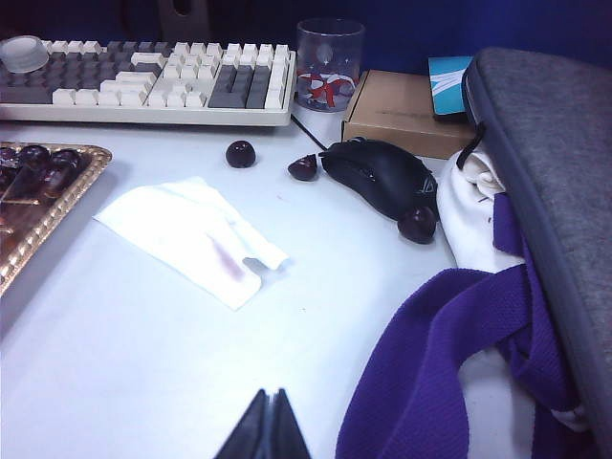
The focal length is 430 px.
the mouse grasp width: 5.5 cm
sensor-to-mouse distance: 36.4 cm
